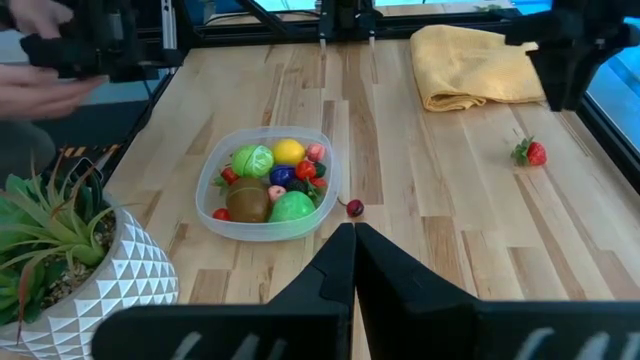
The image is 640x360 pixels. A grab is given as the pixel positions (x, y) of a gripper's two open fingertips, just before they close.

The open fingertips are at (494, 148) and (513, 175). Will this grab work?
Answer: No

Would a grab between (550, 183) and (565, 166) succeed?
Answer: No

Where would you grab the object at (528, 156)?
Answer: [[514, 143], [535, 169]]

